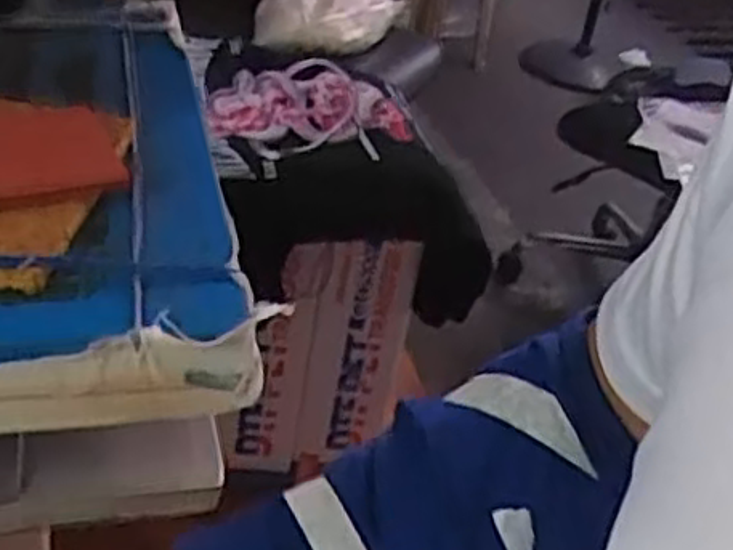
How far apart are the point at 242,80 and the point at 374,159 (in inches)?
9.86

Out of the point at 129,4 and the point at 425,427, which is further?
the point at 129,4

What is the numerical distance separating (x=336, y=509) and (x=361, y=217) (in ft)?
3.414

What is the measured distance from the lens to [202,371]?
1.531 ft

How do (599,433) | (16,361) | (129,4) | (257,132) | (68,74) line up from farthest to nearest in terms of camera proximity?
(257,132)
(129,4)
(68,74)
(16,361)
(599,433)

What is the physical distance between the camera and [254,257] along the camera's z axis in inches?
54.72

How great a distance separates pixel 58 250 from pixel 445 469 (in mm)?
231

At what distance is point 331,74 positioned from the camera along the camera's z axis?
160.0 cm

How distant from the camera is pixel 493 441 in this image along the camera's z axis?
38.0cm

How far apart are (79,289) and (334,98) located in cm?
110.9

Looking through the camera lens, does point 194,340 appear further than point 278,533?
Yes

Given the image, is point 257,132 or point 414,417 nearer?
point 414,417

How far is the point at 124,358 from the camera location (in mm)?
450

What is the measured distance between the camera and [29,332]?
0.443 metres

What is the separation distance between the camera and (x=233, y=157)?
1.366 metres

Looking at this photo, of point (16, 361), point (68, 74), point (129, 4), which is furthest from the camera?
point (129, 4)

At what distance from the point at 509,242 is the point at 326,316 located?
4.016 ft

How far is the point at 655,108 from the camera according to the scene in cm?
221.8

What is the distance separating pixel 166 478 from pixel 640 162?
162.9cm

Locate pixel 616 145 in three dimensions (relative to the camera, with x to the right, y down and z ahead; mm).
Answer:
(519, -271, 2047)

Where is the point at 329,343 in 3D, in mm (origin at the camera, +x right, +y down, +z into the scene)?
(-61, 113, 1619)

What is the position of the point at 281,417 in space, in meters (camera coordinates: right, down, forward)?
(-0.145, 0.241, 1.675)

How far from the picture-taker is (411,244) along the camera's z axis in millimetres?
1505
